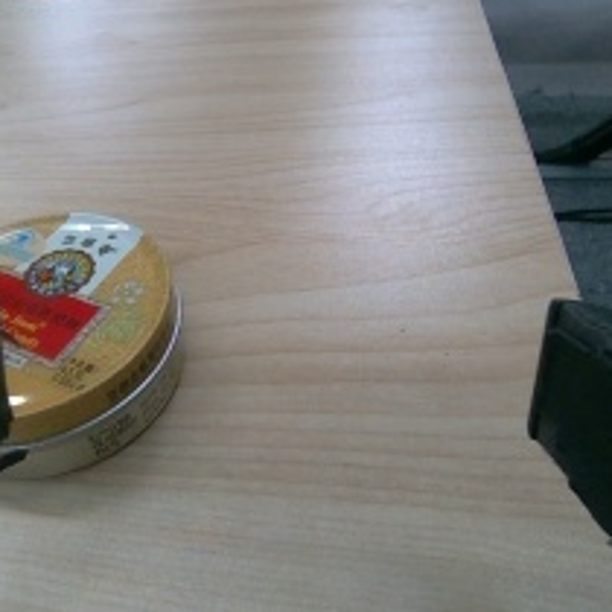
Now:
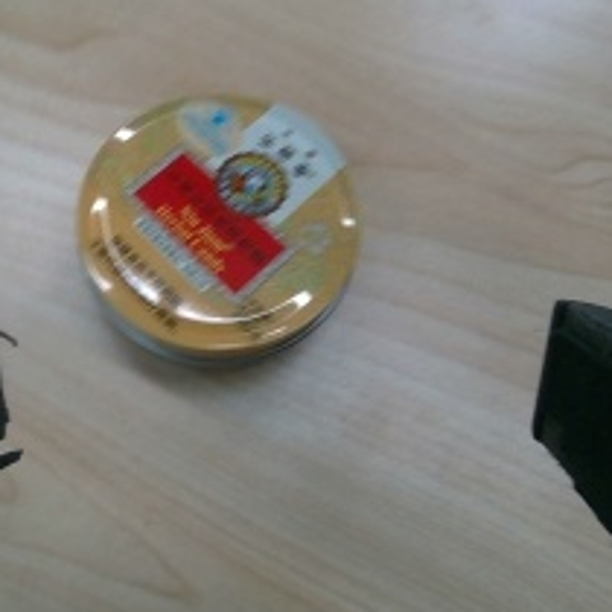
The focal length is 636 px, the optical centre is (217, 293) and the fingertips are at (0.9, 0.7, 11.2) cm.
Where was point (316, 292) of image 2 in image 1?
[137, 332]
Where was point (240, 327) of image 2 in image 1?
[63, 386]
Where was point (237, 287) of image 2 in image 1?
[54, 353]
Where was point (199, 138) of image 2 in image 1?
[6, 255]
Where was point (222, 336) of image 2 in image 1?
[46, 399]
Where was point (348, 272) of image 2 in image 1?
[165, 306]
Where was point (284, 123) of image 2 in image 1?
[83, 224]
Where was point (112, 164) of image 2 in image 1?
out of view
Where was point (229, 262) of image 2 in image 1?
[44, 336]
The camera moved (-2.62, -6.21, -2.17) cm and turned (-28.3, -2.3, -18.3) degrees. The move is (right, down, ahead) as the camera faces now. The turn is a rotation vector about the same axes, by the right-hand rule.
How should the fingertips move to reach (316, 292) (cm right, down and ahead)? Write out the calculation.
Match in image 1: (137, 332)
Lens distortion: small
Corrected for the turn = (137, 332) rotated by (28.3, 2.3, 18.3) degrees = (201, -22)
Disparity in y = -22 − 292 = -314 px
Pixels from centre = -22 − 293 = -315 px
Depth = (focal length × move down − pixels from centre × move ahead) / disparity = (636 × (-6.21) − (-315) × (-2.17)) / (-314) = (-3949.56 − 683.55) / (-314) = -4633.11 / (-314) = 14.8 cm
Right of the camera = (x − centre x) × depth / focal length = (316 − 217) × 14.8 / 636 = 2.3 cm
Down from the camera = (y − centre y) × depth / focal length = (292 − 293) × 14.8 / 636 = 0.0 cm
Offset = (right, down, depth) − fingertips = (2.3, 0.0, 14.8) − (0.9, 0.7, 11.2) = (1.4, -0.7, 3.6) cm
Would closing now pinch that exact spot? no
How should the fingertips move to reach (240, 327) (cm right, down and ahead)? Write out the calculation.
Match in image 1: (63, 386)
Lens distortion: small
Corrected for the turn = (63, 386) rotated by (28.3, 2.3, 18.3) degrees = (110, 14)
Disparity in y = 14 − 327 = -313 px
Pixels from centre = 14 − 293 = -279 px
Depth = (focal length × move down − pixels from centre × move ahead) / disparity = (636 × (-6.21) − (-279) × (-2.17)) / (-313) = (-3949.56 − 605.43) / (-313) = -4554.99 / (-313) = 14.6 cm
Right of the camera = (x − centre x) × depth / focal length = (240 − 217) × 14.6 / 636 = 0.5 cm
Down from the camera = (y − centre y) × depth / focal length = (327 − 293) × 14.6 / 636 = 0.8 cm
Offset = (right, down, depth) − fingertips = (0.5, 0.8, 14.6) − (0.9, 0.7, 11.2) = (-0.4, 0.1, 3.4) cm
Would closing now pinch that exact spot? no
